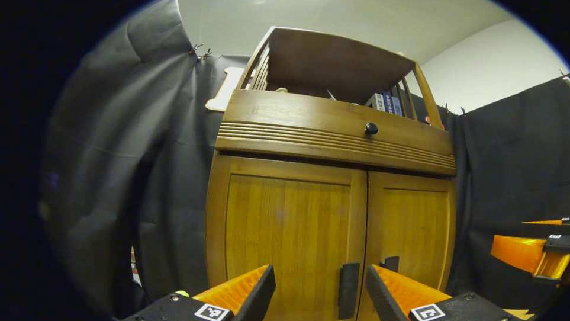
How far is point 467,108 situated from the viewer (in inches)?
34.65

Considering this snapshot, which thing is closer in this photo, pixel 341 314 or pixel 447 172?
pixel 341 314

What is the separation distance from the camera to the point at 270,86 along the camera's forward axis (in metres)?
0.765

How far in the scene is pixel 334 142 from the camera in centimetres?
30.9

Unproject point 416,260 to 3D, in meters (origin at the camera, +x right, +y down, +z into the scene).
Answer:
(0.251, 0.220, 0.254)

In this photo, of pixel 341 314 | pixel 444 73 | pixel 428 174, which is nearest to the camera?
pixel 341 314

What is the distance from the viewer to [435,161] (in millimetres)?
320

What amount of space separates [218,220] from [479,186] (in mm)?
1193

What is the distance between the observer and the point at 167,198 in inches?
22.58

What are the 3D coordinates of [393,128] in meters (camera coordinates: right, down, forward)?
(0.218, -0.080, 0.338)

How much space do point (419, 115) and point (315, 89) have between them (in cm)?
53.8

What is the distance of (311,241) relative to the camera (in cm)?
26.1

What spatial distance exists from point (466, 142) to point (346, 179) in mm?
1152

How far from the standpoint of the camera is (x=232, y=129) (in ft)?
0.985

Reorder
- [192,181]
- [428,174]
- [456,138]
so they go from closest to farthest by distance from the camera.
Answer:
1. [428,174]
2. [192,181]
3. [456,138]

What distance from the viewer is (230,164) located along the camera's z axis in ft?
0.931

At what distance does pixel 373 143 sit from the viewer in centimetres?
31.7

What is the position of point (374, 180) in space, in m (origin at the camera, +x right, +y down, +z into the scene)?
(0.156, 0.038, 0.300)

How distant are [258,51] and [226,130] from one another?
0.302 meters

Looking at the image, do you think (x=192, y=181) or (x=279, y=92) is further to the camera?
(x=192, y=181)

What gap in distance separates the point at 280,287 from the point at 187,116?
734mm

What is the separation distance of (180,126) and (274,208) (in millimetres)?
615

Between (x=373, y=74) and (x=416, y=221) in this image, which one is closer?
(x=416, y=221)
